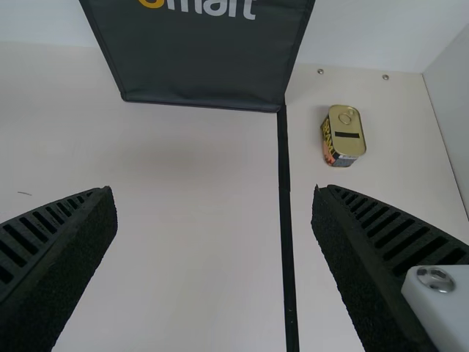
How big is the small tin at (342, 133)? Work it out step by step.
True size ≈ 10.5 cm
Edge pixels: (341, 106), (345, 166)
Apparent size = √((345 - 341)² + (166 - 106)²) = 60 px
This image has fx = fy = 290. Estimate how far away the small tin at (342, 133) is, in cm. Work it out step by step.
Depth = focal length × true size / apparent size = 290 × 10.5 / 60 = 50.8 cm
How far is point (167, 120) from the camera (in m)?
0.513
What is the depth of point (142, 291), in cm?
39.3
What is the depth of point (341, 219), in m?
0.091
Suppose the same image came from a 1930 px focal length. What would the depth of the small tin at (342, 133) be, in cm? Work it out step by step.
Depth = focal length × true size / apparent size = 1930 × 10.5 / 60 = 337.8 cm
